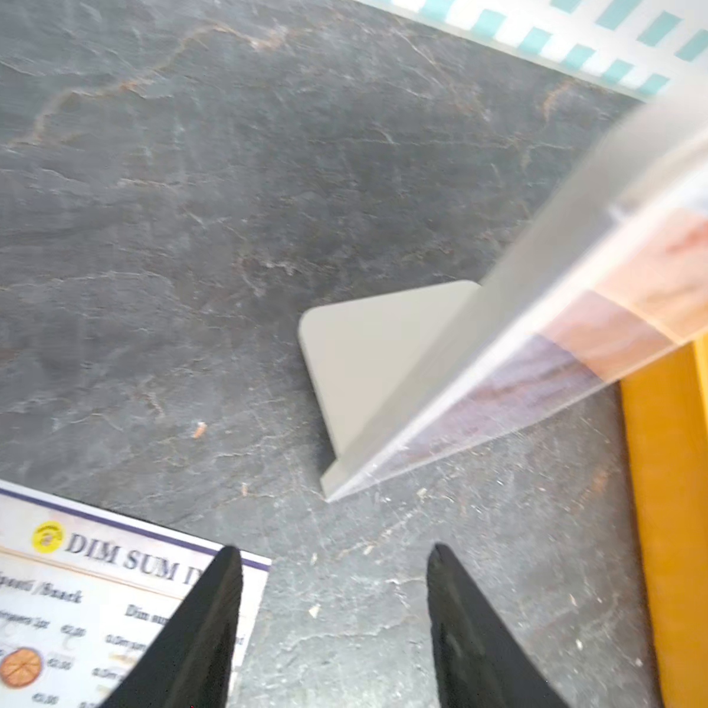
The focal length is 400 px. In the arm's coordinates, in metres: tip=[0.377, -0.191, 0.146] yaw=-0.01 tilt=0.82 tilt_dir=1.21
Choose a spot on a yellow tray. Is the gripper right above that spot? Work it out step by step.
Yellow tray: pixel (648, 521)
Spot straight below the gripper: (247, 511)
Gap right in the image: about 0.283 m
Gap up in the image: about -0.014 m
Image right, in the arm's axes = (cos(yaw), sin(yaw)) = (cos(-0.01), sin(-0.01)) = (1.000, -0.010)
Image up, in the arm's axes = (-sin(yaw), cos(yaw)) = (0.010, 1.000)
Move = gap right * image right + gap up * image up = 0.283 * (1.000, -0.010) + (-0.014) * (0.010, 1.000) = (0.283, -0.017) m
Goal = tip + move = (0.377, -0.191) + (0.283, -0.017) = (0.660, -0.208) m
Distance to move = sqrt(0.283^2 + (-0.017)^2) = 0.284 m
Lined up (within 0.02 m)? 0.284 >= 0.02, so no
